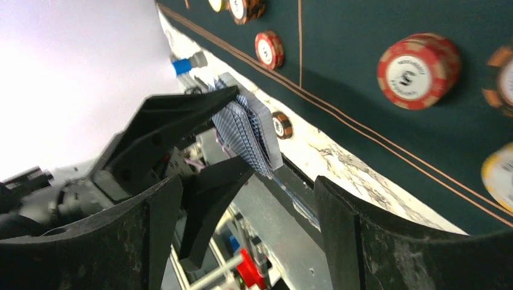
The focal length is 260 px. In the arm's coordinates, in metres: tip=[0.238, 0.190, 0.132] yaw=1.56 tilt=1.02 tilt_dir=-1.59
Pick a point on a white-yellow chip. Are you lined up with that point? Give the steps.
White-yellow chip: pixel (497, 165)
Where the gripper would land if lowered vertically: (391, 104)
Offset right in the image: about 0.071 m
Offset up in the image: about 0.021 m (measured in the arm's xy plane; from this camera angle, the point appears below the landing spot)
Image right, in the arm's axes = (cos(yaw), sin(yaw)) = (cos(1.56), sin(1.56)) = (0.011, 1.000)
Image up, in the arm's axes = (-sin(yaw), cos(yaw)) = (-1.000, 0.011)
Move = offset right * image right + offset up * image up = 0.071 * (0.011, 1.000) + 0.021 * (-1.000, 0.011) = (-0.020, 0.071) m
Target = tip + move = (0.238, 0.190) + (-0.020, 0.071) = (0.218, 0.261) m
Length of the move = sqrt((-0.020)^2 + 0.071^2) = 0.074 m
Lined up (within 0.02 m)? 0.074 >= 0.02, so no
